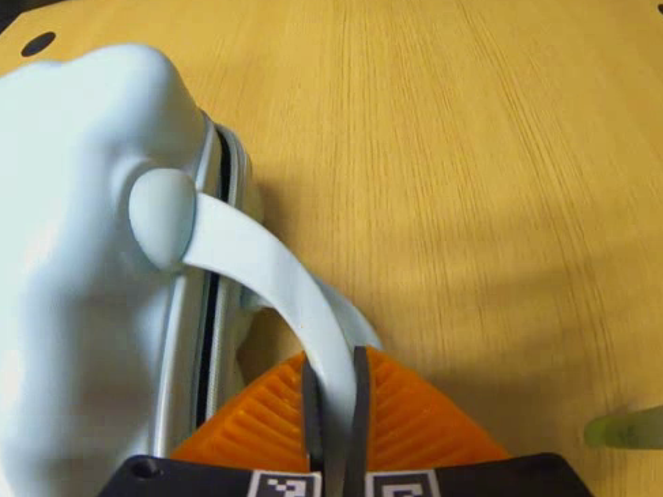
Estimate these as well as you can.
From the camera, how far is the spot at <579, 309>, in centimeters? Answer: About 23.5 cm from the camera.
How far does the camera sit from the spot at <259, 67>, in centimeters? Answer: The spot at <259, 67> sits about 34.7 cm away.
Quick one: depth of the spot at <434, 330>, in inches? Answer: Approximately 9.5 in.
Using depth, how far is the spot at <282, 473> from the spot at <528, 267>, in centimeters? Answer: Approximately 21.8 cm.
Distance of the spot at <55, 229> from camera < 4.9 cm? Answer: No.
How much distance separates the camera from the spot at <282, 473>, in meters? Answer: About 0.081 m.
